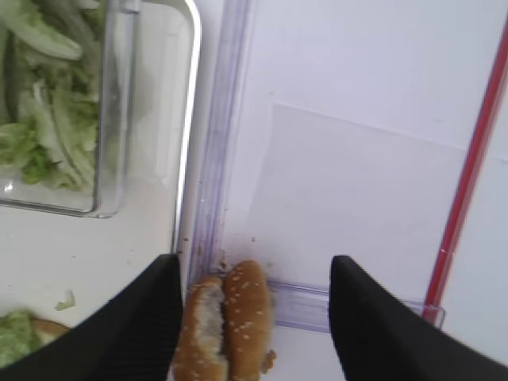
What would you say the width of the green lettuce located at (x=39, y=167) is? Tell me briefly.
Close to 1.6 cm.

